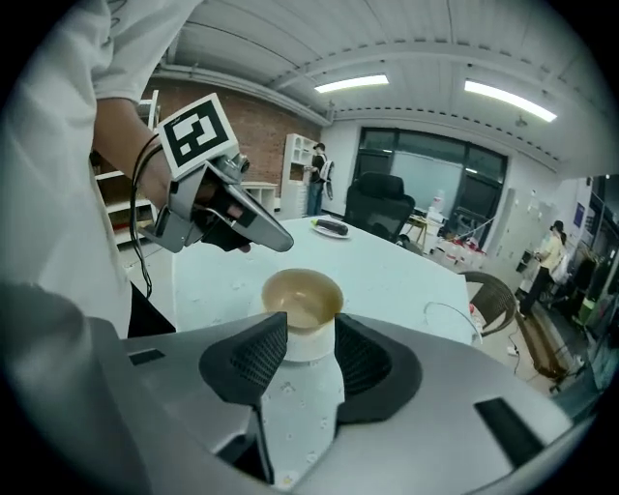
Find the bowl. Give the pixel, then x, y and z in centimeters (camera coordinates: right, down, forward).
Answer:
(302, 301), at (-1.5, 10.0, 23.4)

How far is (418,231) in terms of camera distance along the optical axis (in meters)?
2.491

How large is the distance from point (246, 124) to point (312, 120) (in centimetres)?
183.7

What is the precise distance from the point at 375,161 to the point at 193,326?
421.2 centimetres

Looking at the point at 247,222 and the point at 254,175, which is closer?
the point at 247,222

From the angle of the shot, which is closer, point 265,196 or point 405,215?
point 405,215

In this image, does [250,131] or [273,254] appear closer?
[273,254]

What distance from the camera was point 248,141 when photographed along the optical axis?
97.42 inches

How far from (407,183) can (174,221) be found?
12.830 ft

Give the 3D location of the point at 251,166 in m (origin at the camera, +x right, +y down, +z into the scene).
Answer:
(-1.242, -1.572, 2.766)

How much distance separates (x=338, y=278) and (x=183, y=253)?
1.281 feet

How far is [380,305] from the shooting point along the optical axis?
26.3 cm

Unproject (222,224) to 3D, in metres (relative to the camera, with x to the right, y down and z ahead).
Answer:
(-0.108, -0.021, 0.164)

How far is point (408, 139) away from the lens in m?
2.638

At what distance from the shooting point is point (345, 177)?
3.653m

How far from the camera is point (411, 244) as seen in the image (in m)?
0.696

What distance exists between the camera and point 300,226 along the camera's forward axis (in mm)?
601

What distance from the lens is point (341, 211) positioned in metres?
3.941
